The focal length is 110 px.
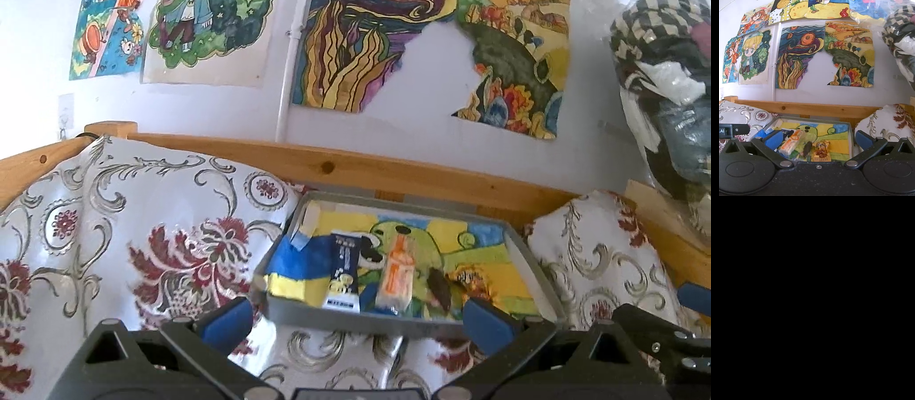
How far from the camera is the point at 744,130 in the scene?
160mm

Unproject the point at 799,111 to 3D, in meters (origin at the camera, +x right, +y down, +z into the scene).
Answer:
(-0.082, 0.064, 0.526)

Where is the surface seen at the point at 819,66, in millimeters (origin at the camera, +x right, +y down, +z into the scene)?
(12, -160, 555)

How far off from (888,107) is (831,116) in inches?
9.93

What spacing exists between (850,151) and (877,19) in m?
0.697

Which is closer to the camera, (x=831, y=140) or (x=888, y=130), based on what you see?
(x=888, y=130)

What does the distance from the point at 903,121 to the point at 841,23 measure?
0.557m

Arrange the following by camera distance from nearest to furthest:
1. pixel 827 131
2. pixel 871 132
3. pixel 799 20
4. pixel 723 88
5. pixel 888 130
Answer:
pixel 888 130
pixel 871 132
pixel 827 131
pixel 799 20
pixel 723 88

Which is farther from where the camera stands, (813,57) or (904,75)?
(813,57)

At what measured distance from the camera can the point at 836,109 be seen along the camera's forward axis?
49.6 cm

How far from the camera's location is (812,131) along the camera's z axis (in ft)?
1.519

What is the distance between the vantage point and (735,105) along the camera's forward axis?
1.448ft

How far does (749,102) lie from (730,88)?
0.971 feet

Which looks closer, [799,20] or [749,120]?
[749,120]

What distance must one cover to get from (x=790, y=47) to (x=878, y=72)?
48.7 centimetres

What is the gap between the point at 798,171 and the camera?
0.048 meters

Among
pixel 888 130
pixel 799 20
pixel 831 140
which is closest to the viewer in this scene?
pixel 888 130

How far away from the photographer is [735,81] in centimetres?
64.5

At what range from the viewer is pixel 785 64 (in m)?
0.578

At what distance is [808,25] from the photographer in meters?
0.537

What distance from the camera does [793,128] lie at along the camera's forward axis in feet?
1.608

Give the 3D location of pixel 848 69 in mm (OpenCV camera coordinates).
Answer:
(155, -143, 536)
